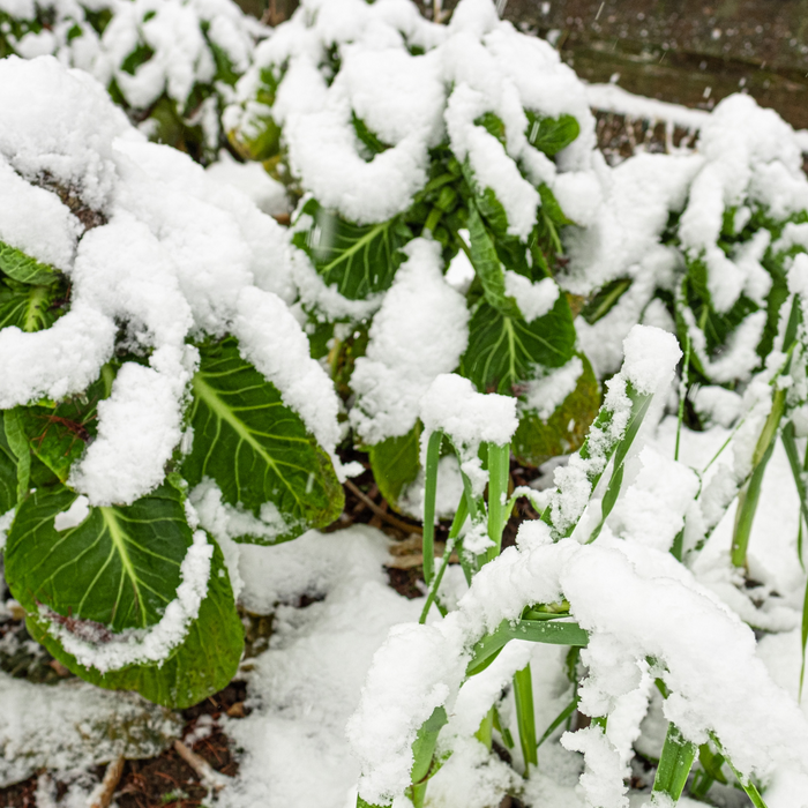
The distance from the camera to the green blade @ (256, 447) is 0.829 m.
Relative to the camera, the grass blade @ (446, 555) sits at a depth of 0.652 m.
The nearer to the camera, of the leafy green vegetable @ (121, 589) and the twig @ (380, 510), is the leafy green vegetable.
Looking at pixel (606, 663) and pixel (158, 611), the one further back is pixel (158, 611).
Of pixel (749, 327) and pixel (179, 655), the one farther from the camera is pixel (749, 327).
